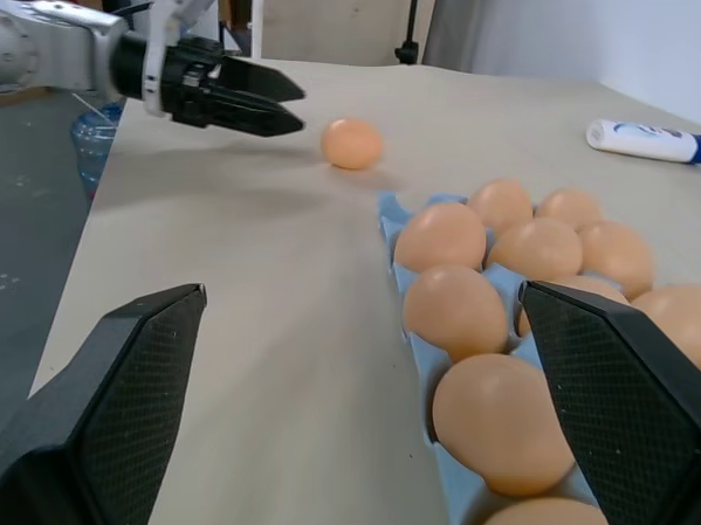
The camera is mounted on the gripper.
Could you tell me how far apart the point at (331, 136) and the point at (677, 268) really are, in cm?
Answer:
around 27 centimetres
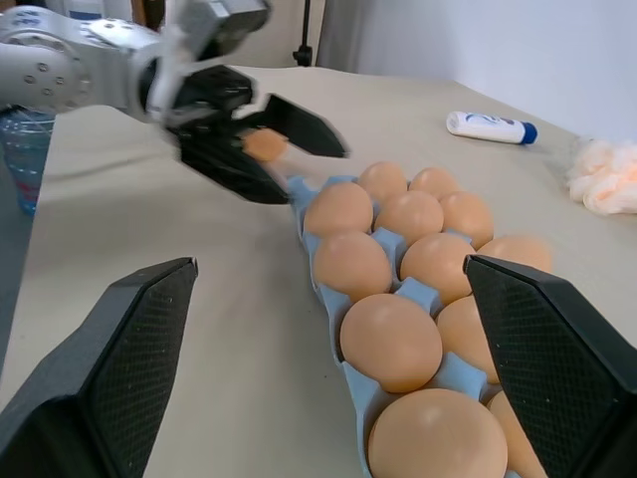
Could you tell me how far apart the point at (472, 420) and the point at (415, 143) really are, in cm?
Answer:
around 43 centimetres
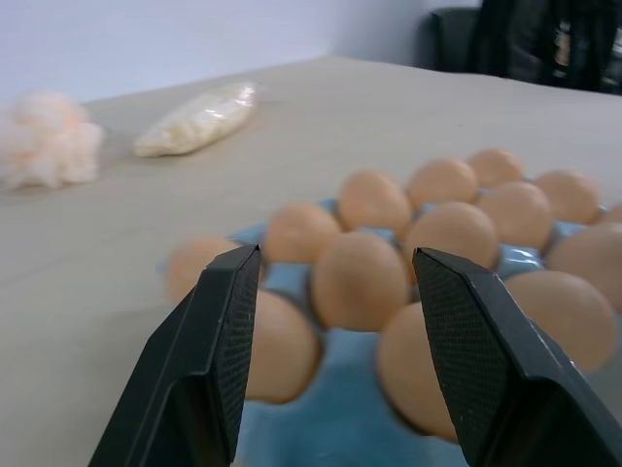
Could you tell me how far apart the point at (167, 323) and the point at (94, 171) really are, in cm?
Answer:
around 35 centimetres
